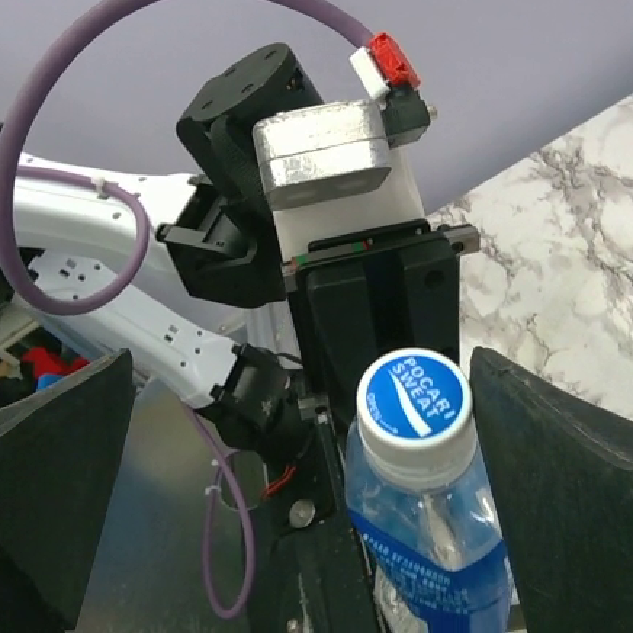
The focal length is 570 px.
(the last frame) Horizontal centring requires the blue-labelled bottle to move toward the left.
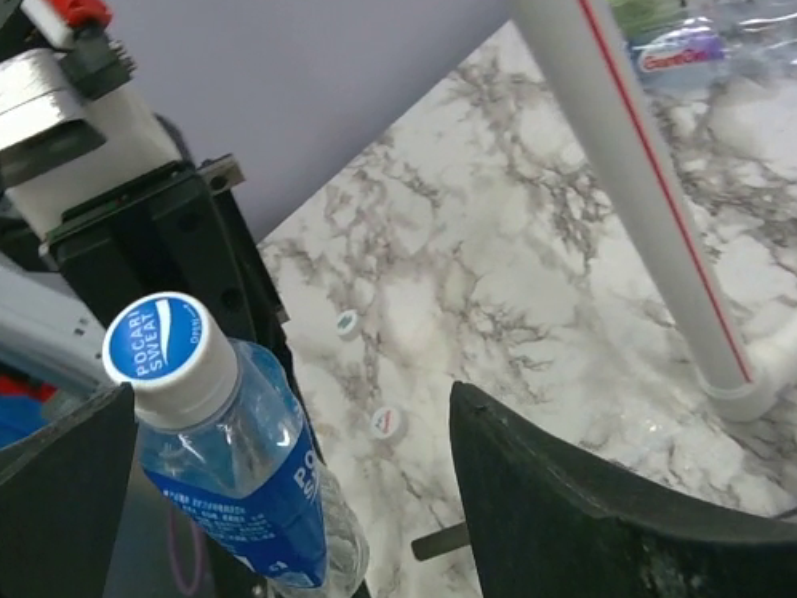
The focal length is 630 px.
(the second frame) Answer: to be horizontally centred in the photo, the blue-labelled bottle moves right.
